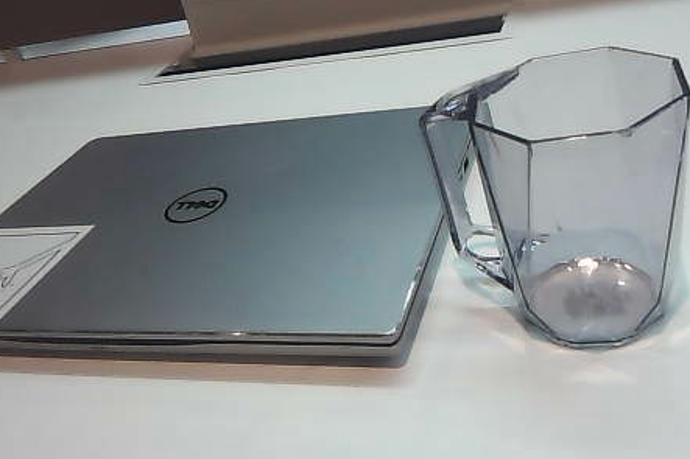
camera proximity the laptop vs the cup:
the cup
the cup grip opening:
98 millimetres
